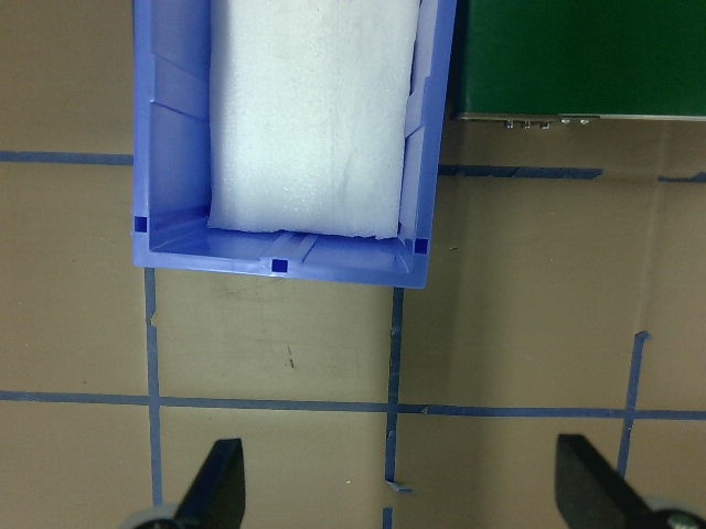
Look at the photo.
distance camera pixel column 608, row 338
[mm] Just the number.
508
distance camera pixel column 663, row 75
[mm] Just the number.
389
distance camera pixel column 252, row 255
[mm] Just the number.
367
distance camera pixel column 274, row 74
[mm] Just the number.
428
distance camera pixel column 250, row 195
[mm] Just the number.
446
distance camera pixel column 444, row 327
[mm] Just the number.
506
